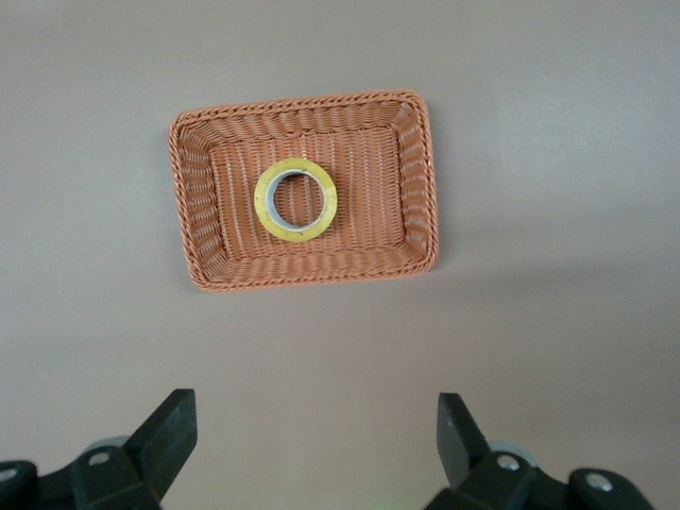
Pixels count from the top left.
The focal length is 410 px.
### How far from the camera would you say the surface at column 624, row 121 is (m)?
0.589 meters.

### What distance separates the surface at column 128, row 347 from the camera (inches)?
25.4 inches.

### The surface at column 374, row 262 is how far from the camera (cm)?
58.3 centimeters.

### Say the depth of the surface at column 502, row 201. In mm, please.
607 millimeters.

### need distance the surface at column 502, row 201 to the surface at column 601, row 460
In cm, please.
45.6 centimeters.

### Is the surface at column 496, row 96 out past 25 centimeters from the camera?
Yes.

